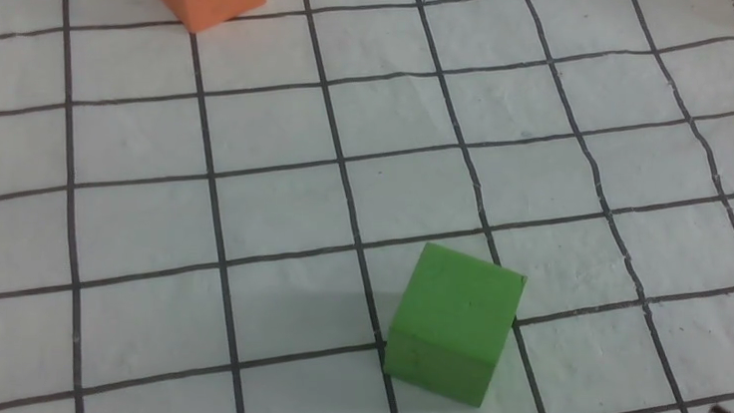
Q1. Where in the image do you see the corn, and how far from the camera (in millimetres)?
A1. Not in the image.

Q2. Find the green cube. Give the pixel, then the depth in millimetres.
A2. 454,322, 268 millimeters

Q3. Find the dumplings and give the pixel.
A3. No dumplings in view.

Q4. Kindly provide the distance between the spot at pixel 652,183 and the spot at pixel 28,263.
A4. ~230 millimeters.

